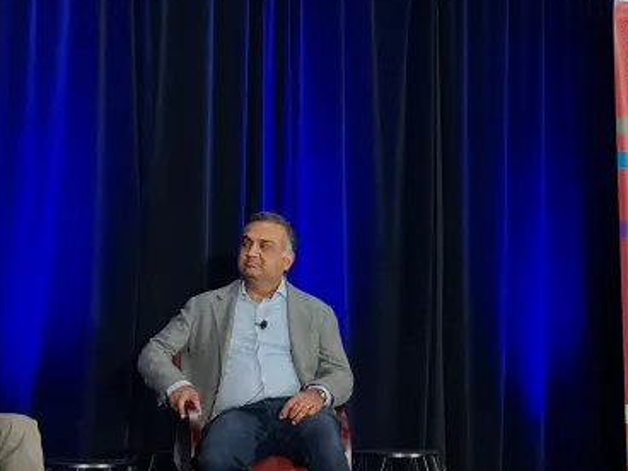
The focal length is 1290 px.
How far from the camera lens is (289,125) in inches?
183

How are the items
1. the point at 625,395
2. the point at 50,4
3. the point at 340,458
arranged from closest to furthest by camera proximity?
the point at 340,458, the point at 50,4, the point at 625,395

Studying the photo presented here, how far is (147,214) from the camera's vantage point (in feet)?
14.0

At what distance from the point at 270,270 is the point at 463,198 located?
1.44 m

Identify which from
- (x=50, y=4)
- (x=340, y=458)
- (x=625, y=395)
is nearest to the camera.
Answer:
(x=340, y=458)

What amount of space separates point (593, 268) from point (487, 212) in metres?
0.62

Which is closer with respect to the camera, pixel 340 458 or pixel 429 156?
pixel 340 458

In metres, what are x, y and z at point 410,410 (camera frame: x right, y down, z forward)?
(0.36, 0.65, 4.78)

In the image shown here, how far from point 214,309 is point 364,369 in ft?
3.39

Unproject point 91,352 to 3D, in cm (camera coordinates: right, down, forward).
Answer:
(-71, 37, 407)

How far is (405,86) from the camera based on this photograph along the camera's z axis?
4.97 m

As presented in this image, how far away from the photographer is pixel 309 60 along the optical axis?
15.6 ft

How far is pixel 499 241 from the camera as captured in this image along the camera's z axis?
511 cm

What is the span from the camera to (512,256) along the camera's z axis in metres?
5.21

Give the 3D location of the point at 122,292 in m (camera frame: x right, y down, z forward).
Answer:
(-0.63, 0.19, 4.17)

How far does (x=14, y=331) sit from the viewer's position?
3.99 m

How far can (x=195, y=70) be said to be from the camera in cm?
440

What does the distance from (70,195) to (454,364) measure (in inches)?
65.7

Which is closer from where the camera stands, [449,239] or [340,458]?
[340,458]

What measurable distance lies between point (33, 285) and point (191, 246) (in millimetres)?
570

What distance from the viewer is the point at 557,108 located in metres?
5.44

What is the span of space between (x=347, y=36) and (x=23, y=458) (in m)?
2.43
